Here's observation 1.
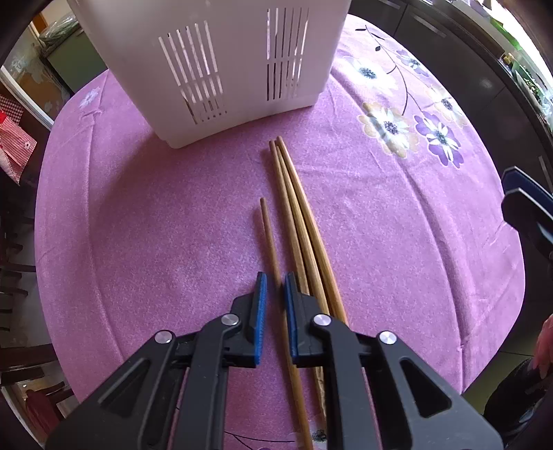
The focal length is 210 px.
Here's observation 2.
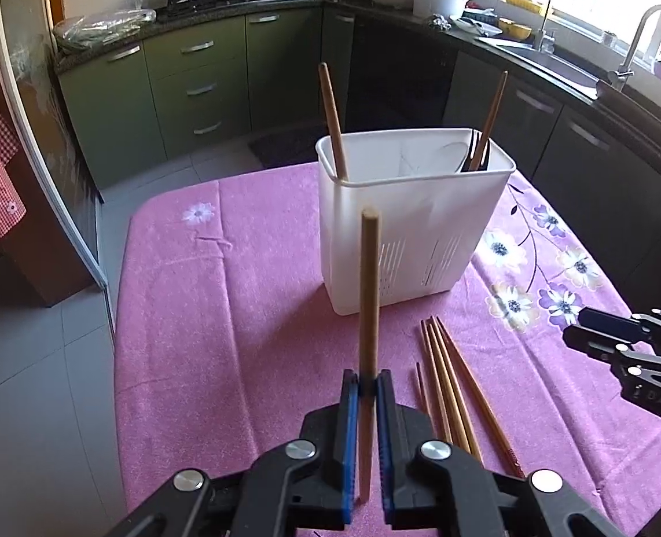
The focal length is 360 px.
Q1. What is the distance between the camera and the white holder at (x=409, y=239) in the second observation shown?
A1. 0.269 metres

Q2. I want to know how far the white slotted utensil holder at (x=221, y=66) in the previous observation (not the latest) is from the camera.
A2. 0.091 metres

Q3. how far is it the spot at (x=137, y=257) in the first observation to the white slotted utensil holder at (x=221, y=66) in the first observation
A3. 0.137 metres

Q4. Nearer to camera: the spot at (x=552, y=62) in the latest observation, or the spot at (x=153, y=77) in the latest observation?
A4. The spot at (x=552, y=62) in the latest observation

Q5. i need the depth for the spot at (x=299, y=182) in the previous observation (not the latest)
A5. 0.139 metres

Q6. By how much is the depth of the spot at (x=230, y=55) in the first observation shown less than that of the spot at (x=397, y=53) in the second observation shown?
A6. 1.089 metres

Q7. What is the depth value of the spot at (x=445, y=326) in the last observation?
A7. 0.330 metres

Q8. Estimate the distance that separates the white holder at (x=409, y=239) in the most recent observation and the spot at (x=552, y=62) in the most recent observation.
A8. 1.298 metres

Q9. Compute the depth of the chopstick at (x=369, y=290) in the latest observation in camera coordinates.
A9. 0.114 metres

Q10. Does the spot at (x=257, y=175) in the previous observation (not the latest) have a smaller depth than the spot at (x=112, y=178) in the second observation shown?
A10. Yes

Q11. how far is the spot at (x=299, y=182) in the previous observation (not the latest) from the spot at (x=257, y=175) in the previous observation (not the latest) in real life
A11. 0.030 metres

